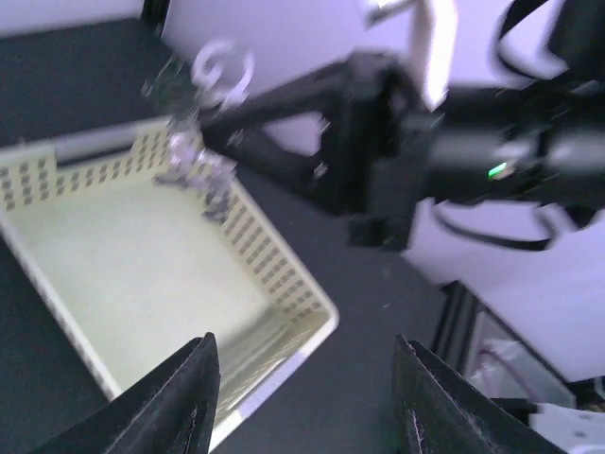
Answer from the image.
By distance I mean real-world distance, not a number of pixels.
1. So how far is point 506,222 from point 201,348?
That's roughly 60.1 centimetres.
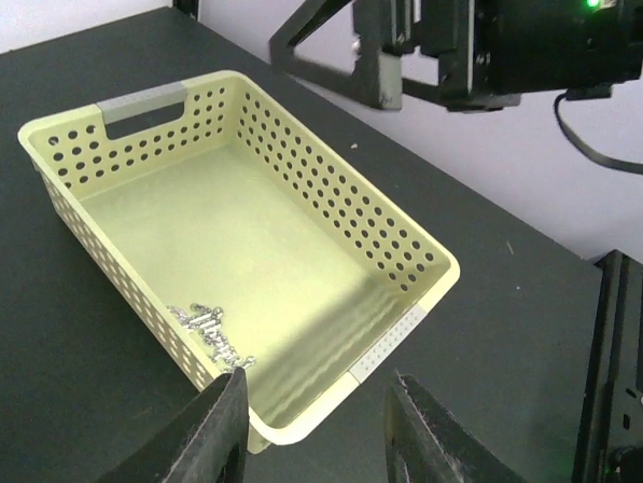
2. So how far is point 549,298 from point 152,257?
That's roughly 41.7 centimetres.
